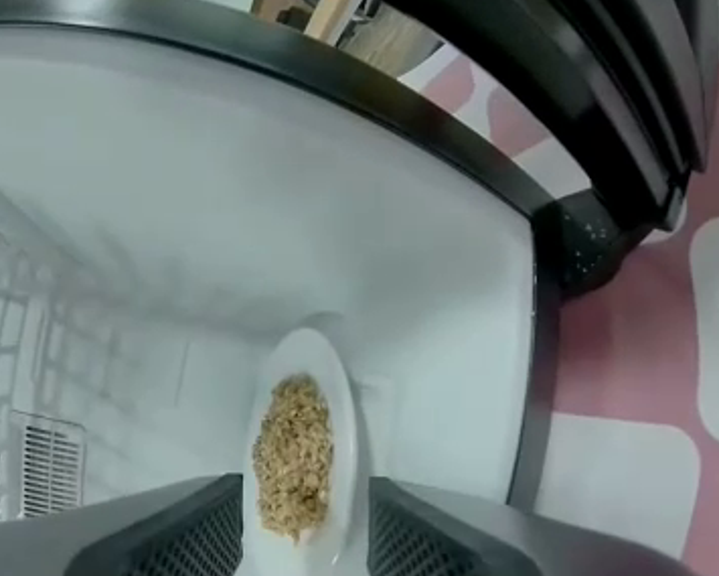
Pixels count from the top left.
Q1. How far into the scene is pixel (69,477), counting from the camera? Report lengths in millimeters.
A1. ~144 mm

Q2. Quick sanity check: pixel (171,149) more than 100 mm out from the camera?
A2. no

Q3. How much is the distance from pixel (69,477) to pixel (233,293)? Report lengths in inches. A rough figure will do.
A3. ~8 in

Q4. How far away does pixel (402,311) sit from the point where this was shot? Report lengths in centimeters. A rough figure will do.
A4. ~12 cm

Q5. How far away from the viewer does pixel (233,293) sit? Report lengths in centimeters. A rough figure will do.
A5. ~16 cm

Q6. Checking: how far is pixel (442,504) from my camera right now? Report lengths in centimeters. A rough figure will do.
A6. ~8 cm

